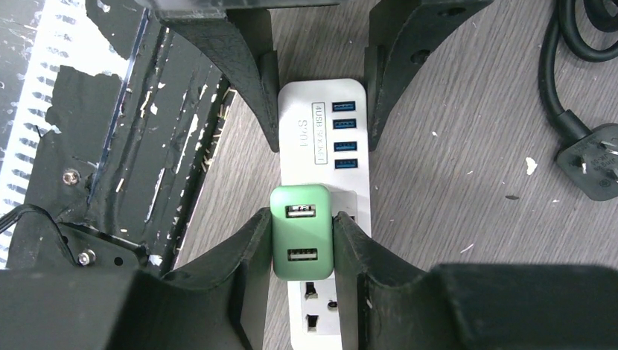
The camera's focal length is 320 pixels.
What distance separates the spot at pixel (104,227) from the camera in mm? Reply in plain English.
Roughly 216 millimetres.

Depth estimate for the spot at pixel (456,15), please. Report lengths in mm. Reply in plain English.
That's 100 millimetres.

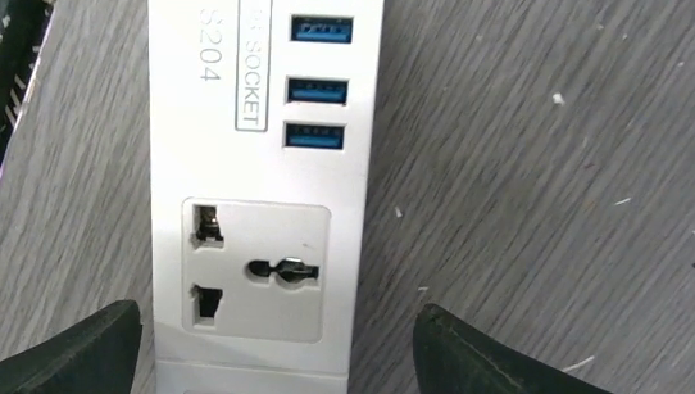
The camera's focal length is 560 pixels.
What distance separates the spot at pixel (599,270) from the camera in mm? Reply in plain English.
Roughly 160 millimetres.

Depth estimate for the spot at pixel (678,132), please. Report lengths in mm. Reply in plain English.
That's 153 millimetres.

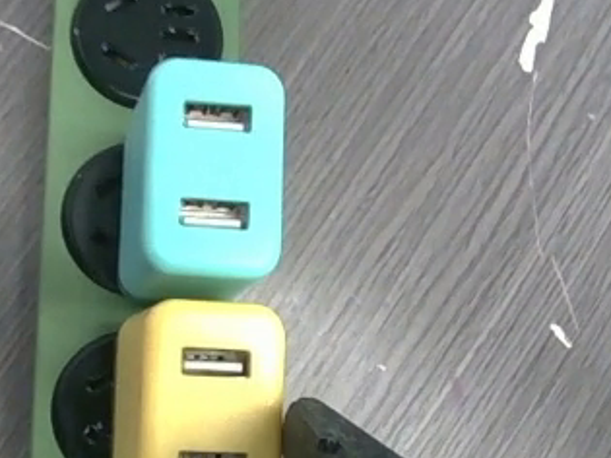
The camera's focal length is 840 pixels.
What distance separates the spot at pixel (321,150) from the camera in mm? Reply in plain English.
Roughly 243 millimetres.

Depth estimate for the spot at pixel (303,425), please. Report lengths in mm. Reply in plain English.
That's 131 millimetres.

